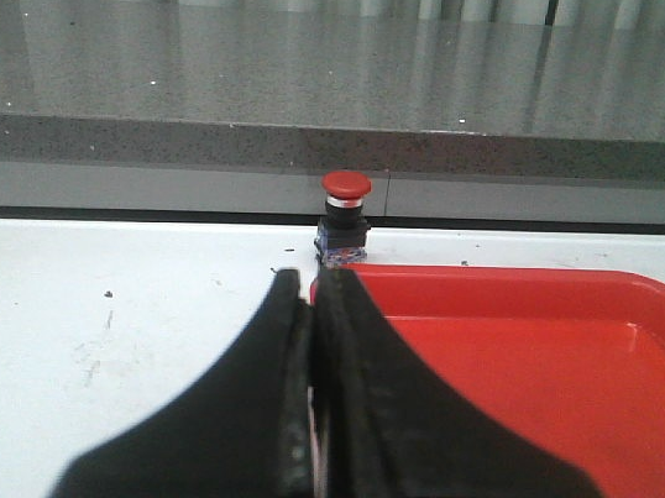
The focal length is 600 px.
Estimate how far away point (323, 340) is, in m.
0.103
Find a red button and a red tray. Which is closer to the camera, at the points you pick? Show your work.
Red button: at (340, 183), depth ≈ 45.7 cm
Red tray: at (591, 362), depth ≈ 39.4 cm
Depths: 39.4 < 45.7
Closer: red tray
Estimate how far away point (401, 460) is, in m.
0.061
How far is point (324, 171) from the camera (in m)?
0.530
